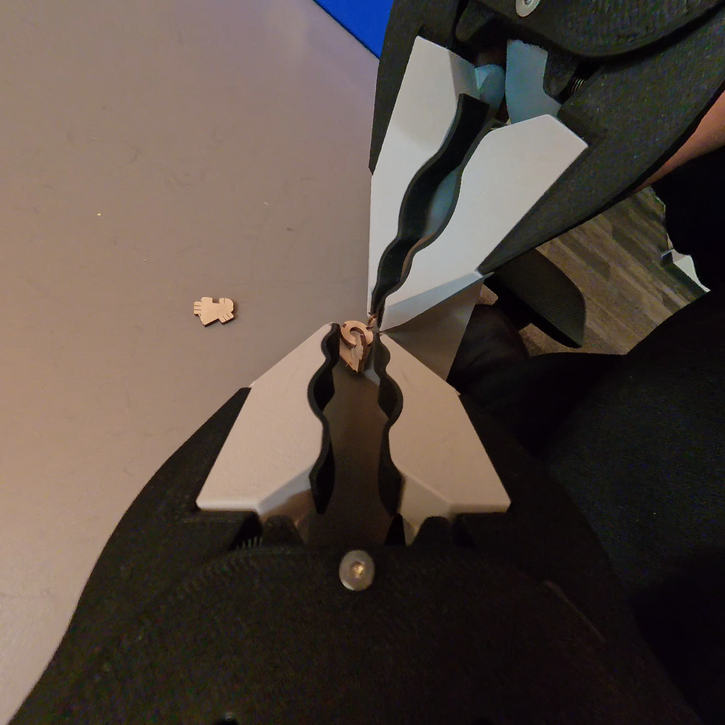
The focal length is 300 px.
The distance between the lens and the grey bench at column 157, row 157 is 161 mm.
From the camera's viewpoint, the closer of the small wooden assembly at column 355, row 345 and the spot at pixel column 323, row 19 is the small wooden assembly at column 355, row 345.
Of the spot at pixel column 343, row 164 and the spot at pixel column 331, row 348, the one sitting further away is the spot at pixel column 343, row 164.
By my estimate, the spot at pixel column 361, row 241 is 198 mm from the camera.
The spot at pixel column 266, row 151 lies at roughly 193 mm from the camera.
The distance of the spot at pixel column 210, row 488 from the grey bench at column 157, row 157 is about 182 mm.
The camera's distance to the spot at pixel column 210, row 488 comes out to 67 mm.
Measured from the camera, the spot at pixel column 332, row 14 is 281 mm away.
